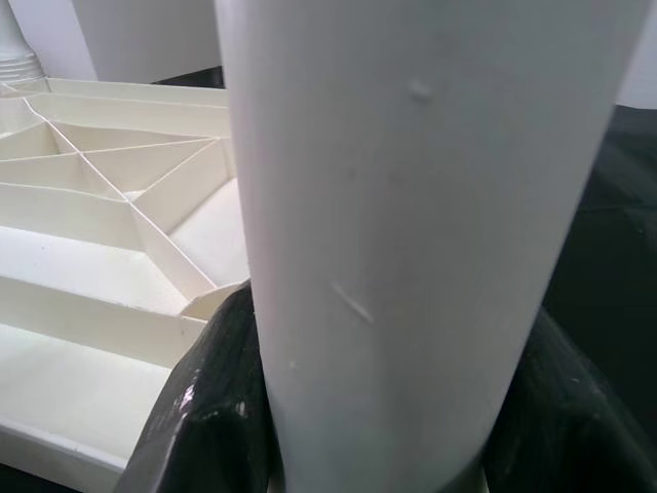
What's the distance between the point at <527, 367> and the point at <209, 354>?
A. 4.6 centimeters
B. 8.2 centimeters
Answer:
A. 4.6 centimeters
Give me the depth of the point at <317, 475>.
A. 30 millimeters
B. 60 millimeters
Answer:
B. 60 millimeters
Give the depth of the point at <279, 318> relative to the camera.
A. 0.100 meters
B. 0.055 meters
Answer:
B. 0.055 meters
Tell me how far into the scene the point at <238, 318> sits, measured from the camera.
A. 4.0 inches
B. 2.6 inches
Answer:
B. 2.6 inches
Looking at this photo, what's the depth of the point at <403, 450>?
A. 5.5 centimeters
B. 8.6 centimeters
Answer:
A. 5.5 centimeters
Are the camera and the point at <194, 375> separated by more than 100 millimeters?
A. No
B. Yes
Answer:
A. No
